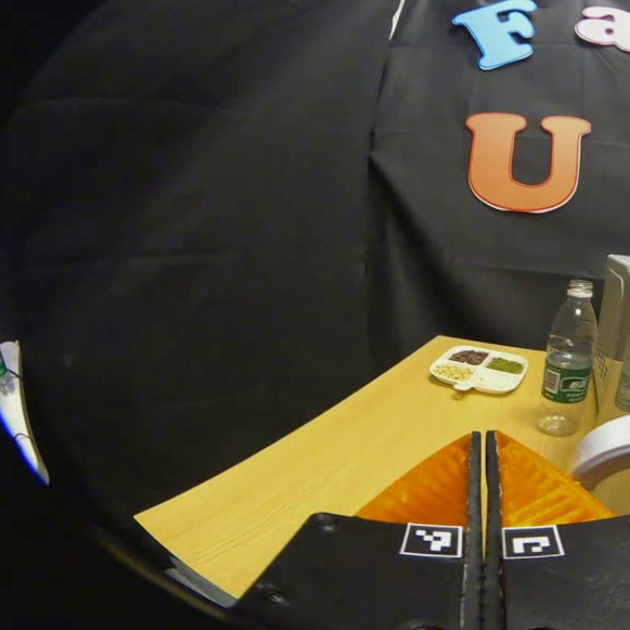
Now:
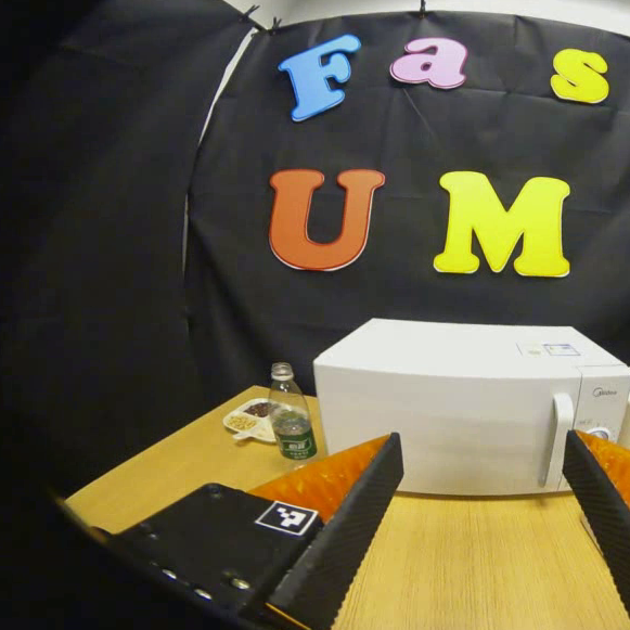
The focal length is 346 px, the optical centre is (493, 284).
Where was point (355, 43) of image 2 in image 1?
[530, 5]
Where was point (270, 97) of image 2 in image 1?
[448, 47]
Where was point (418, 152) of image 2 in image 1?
[618, 106]
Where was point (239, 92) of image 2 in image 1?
[410, 41]
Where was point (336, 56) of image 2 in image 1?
[514, 15]
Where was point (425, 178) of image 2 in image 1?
[628, 131]
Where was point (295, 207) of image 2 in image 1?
[497, 148]
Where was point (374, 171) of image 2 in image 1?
[579, 119]
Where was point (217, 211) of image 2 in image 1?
[404, 149]
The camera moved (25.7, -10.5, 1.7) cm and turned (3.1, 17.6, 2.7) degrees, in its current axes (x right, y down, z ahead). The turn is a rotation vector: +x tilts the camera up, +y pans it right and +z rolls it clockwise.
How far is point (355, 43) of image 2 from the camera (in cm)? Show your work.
In image 1: (530, 5)
Lens distortion: too large to triangulate
Depth: about 76.6 cm
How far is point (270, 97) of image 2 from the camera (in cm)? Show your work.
In image 1: (448, 47)
Lens distortion: too large to triangulate
Depth: about 71.2 cm
